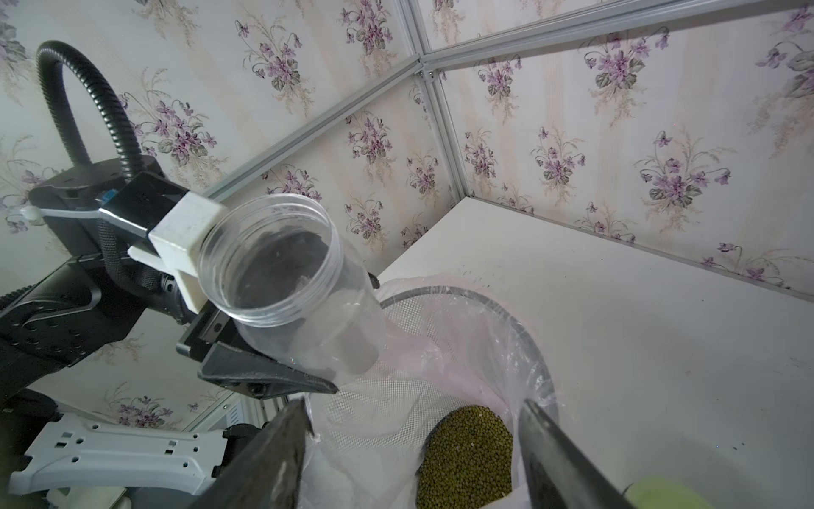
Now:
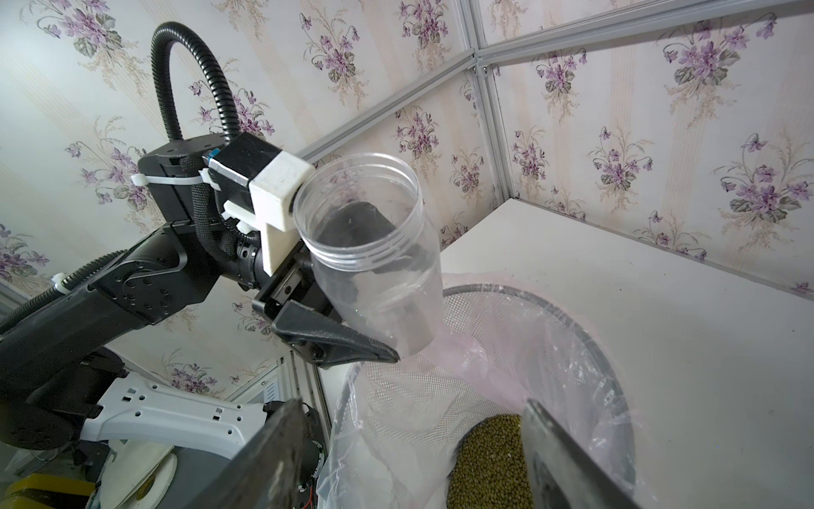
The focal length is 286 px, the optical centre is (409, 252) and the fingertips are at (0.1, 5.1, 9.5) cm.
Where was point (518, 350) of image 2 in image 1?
[469, 345]
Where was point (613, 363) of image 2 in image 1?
[542, 350]
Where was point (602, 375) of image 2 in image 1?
[533, 362]
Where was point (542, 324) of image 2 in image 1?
[485, 319]
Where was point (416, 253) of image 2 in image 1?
[344, 284]
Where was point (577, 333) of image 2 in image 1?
[513, 326]
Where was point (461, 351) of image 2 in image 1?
[418, 352]
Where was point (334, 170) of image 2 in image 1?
[250, 209]
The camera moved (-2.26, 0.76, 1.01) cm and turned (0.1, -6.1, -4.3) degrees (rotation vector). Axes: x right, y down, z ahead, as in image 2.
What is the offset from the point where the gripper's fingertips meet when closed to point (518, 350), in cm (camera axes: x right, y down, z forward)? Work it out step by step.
Same point in image 1: (469, 345)
Lens distortion: small
With the camera's turn undone = (469, 345) rotated by (-0.1, 6.1, 4.3) degrees = (494, 354)
Parallax in x = 494 - 518 = -24 px
Pixels from centre = 494 - 409 = 85 px
Depth = (focal length * move right - pixels from centre * move ahead) / parallax = (286 * (-2.26) - 85 * 1.01) / (-24) = (-646.36 - 85.85) / (-24) = -732.21 / (-24) = 30.5 cm
Right of the camera: about 11.6 cm
Down from the camera: about 9.8 cm
From the fingertips = (right, down, depth) - fingertips = (11.6, 9.8, 30.5) - (0.1, 5.1, 9.5) = (11.5, 4.7, 21.0) cm
If I closed now, would that point be between the fingertips? no
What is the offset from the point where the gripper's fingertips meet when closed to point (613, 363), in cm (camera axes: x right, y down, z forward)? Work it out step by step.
Same point in image 1: (542, 350)
Lens distortion: small
With the camera's turn undone = (542, 350) rotated by (-0.1, 6.1, 4.3) degrees = (573, 368)
Parallax in x = 573 - 613 = -40 px
Pixels from centre = 573 - 409 = 164 px
Depth = (focal length * move right - pixels from centre * move ahead) / parallax = (286 * (-2.26) - 164 * 1.01) / (-40) = (-646.36 - 165.64) / (-40) = -812 / (-40) = 20.3 cm
Right of the camera: about 14.5 cm
Down from the camera: about 7.4 cm
From the fingertips = (right, down, depth) - fingertips = (14.5, 7.4, 20.3) - (0.1, 5.1, 9.5) = (14.4, 2.3, 10.8) cm
If I closed now, would that point be between the fingertips? no
